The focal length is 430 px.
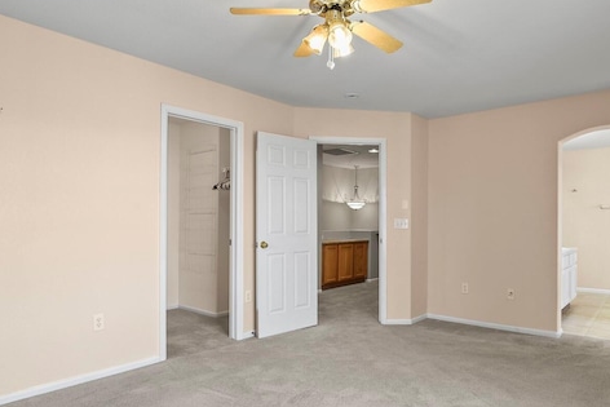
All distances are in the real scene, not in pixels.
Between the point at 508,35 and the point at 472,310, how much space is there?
312 centimetres

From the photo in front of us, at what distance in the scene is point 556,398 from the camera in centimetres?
267

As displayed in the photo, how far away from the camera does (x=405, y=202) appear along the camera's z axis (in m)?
4.95

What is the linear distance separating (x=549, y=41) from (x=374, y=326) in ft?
10.6

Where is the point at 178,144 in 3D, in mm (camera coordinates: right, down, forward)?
(-1652, -780, 5873)

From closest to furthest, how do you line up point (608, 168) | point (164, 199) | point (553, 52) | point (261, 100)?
point (553, 52)
point (164, 199)
point (261, 100)
point (608, 168)

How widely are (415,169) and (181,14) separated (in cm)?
315

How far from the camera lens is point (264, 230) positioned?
14.3 feet

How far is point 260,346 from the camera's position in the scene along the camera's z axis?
13.0ft

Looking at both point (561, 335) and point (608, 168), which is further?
point (608, 168)

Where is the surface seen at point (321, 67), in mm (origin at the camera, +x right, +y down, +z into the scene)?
(143, -1126, 3629)

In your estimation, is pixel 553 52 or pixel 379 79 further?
pixel 379 79

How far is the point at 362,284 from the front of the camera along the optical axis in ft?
25.3

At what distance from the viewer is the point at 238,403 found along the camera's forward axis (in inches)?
108

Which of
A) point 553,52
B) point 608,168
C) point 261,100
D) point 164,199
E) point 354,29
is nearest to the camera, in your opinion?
point 354,29

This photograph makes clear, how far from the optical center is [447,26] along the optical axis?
2793 millimetres

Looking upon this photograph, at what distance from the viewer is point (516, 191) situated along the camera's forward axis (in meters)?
4.56

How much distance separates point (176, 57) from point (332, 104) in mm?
1780

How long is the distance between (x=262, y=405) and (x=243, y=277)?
172cm

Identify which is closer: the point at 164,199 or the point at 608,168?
the point at 164,199

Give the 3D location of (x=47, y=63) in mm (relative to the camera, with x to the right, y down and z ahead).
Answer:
(-1747, -947, 3113)

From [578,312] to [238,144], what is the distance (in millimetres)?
4794

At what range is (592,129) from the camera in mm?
4076
